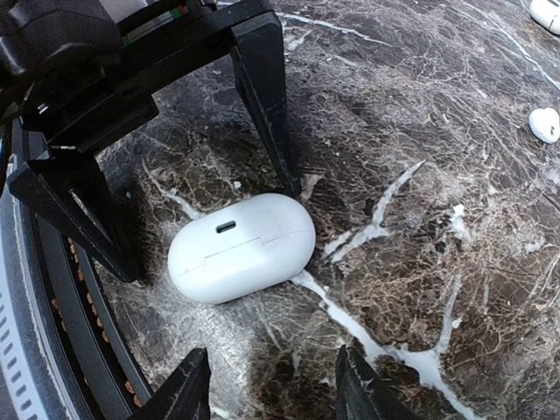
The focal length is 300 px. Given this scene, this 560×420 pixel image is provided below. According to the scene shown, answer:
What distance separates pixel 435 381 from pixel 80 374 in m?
0.188

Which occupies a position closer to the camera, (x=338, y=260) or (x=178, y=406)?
(x=178, y=406)

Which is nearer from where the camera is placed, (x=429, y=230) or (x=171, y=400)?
(x=171, y=400)

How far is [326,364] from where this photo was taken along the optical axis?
4.56 inches

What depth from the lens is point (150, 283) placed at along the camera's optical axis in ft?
0.478

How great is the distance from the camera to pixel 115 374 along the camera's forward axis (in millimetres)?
133

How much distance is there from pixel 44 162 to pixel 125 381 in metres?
0.119

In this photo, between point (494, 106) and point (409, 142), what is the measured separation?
2.86 inches

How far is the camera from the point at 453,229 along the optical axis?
12.6 cm

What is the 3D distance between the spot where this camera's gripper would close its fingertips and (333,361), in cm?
3.6

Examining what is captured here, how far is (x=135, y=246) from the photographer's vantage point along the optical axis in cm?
15.6

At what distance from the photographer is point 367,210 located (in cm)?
13.8

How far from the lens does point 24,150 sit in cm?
22.4

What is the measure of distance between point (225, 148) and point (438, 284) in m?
0.133

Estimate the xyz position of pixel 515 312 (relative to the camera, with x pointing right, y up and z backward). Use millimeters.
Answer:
(115, -48, -104)

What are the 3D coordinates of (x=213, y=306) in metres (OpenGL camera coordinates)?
(-0.028, -0.045, -0.135)

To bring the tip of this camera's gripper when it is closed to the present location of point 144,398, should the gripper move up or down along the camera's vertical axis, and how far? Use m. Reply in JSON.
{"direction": "down", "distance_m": 0.043}

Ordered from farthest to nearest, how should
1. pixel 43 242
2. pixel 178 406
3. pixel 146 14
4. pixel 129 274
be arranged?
pixel 43 242 > pixel 129 274 > pixel 146 14 > pixel 178 406

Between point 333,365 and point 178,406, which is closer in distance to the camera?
point 178,406

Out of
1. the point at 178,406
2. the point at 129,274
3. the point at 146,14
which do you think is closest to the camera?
the point at 178,406

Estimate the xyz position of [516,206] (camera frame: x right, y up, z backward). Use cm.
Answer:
(12.9, 0.2, -12.1)

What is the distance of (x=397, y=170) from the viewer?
143 millimetres

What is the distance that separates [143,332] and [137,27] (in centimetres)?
14.1

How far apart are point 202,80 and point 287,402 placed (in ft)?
0.663

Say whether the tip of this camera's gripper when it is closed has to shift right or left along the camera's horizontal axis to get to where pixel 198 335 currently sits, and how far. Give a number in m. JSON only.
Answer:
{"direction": "left", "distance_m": 0.035}

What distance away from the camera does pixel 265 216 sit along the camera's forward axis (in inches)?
4.79

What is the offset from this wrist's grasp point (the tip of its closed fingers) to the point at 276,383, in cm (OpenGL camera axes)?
(0.2, -2.3, -2.3)
